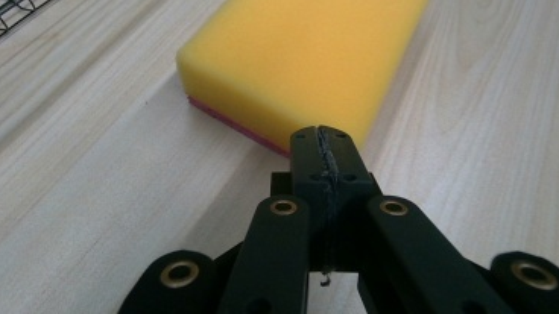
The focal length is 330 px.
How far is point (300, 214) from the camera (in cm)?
6.7
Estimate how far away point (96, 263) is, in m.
0.110
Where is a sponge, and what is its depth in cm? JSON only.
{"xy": [287, 62], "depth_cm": 12.2}
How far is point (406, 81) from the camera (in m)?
0.162
